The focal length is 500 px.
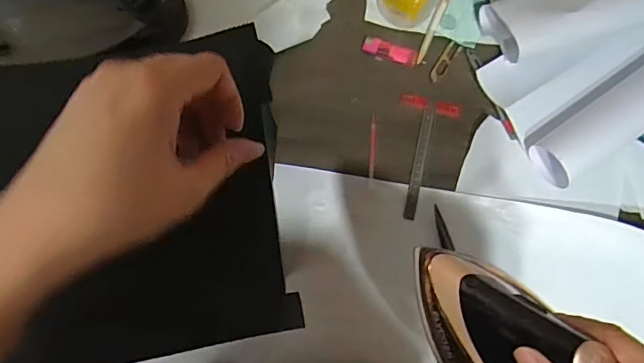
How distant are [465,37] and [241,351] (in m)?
0.522

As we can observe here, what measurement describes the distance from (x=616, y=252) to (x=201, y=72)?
25.45 inches

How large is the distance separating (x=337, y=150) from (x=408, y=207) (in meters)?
0.122

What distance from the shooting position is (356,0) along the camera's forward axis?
0.706 metres

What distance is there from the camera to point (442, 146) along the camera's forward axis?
682 mm

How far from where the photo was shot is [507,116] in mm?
688

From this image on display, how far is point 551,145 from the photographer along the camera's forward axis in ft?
2.198

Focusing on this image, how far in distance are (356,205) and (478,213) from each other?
165 millimetres

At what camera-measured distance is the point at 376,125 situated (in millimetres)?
681

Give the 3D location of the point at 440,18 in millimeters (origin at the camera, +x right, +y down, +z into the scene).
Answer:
(169, -232, 712)

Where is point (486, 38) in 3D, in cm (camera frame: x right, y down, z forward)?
(23.2, -20.2, 70.7)

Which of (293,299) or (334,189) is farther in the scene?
(334,189)

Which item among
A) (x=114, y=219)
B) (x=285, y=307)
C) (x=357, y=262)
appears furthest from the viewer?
(x=357, y=262)

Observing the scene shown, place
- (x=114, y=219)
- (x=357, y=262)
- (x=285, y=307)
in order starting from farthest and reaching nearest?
(x=357, y=262), (x=285, y=307), (x=114, y=219)

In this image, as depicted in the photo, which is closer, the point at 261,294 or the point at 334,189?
the point at 261,294

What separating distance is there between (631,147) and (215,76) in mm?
618

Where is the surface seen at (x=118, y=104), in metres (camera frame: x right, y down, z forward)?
(-0.090, -0.034, 0.221)

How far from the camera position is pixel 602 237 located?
27.09 inches

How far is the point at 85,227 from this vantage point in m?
0.212

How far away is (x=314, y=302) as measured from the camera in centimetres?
63.1

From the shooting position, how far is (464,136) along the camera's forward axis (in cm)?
68.2

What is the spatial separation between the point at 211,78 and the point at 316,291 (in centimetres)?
42.8

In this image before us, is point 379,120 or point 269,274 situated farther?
point 379,120
